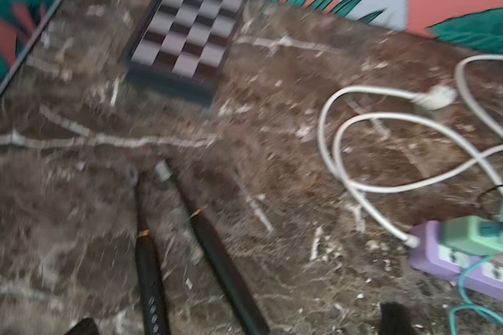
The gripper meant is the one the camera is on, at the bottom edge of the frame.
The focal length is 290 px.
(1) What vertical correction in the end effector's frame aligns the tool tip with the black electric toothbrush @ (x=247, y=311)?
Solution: Down: 155 mm.
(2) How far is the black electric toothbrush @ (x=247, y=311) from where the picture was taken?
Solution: 281 mm.
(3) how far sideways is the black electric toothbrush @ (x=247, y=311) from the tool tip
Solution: Right: 8 mm.
